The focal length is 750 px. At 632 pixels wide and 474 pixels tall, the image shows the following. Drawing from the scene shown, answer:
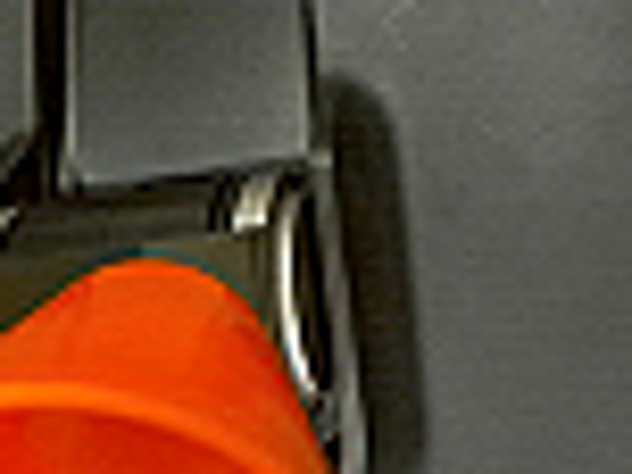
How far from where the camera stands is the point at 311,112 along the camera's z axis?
44.4cm

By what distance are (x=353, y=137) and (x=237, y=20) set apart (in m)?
0.133

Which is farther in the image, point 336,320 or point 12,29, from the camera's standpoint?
point 12,29

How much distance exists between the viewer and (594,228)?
0.383 m

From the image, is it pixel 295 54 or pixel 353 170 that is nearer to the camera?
pixel 353 170

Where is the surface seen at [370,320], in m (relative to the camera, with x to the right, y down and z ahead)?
(0.026, 0.042, 0.393)

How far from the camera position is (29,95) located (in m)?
0.477

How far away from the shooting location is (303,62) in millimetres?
457

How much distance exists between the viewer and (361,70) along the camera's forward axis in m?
0.413

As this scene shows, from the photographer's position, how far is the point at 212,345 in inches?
4.93

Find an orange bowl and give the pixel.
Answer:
[62, 419]

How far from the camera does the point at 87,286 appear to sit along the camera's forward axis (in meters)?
0.163

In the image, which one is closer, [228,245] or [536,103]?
[228,245]

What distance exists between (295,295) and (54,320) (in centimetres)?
21.1

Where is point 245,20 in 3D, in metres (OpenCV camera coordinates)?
(-0.045, -0.140, 0.477)

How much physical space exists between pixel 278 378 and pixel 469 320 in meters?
0.266

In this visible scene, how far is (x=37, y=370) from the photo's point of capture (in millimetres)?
104

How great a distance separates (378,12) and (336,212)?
0.123 meters
